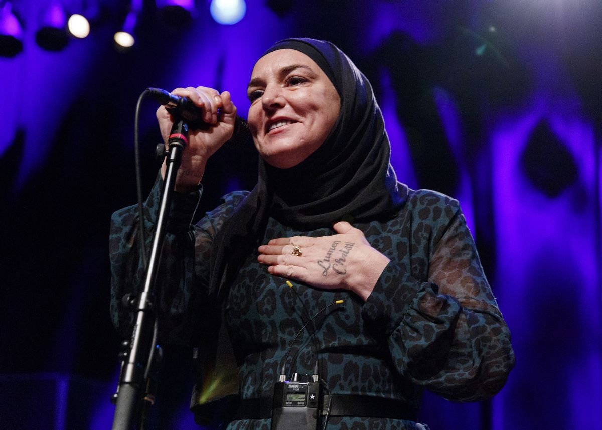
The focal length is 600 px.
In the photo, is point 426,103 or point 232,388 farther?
point 426,103

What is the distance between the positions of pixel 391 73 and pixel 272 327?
1.80m

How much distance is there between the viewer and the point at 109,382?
2727mm

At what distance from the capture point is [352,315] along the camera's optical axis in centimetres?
152

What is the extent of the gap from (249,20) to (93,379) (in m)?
1.95

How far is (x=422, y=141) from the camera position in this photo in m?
2.85

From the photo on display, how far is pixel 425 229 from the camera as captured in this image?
163cm

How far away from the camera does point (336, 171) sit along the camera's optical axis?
1757 mm

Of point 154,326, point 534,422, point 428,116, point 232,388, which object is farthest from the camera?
point 428,116

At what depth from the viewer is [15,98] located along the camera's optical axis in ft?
9.88

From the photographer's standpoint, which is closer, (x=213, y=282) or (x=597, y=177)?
(x=213, y=282)

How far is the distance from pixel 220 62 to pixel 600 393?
2345mm

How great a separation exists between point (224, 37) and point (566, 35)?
5.57 feet

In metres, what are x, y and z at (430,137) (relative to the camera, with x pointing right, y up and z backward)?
(0.62, 0.37, -2.85)

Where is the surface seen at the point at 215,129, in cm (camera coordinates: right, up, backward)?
(-23, 24, -163)

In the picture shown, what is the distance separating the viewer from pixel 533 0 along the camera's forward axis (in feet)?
9.41

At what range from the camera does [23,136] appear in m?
2.96

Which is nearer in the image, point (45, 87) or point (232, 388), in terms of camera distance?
point (232, 388)

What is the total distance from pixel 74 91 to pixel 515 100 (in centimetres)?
217

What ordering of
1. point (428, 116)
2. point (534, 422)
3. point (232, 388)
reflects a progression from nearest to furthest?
point (232, 388), point (534, 422), point (428, 116)

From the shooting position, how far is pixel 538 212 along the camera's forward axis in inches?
103

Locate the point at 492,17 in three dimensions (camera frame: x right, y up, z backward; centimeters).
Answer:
(93, 97, -291)

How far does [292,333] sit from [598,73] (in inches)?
80.9
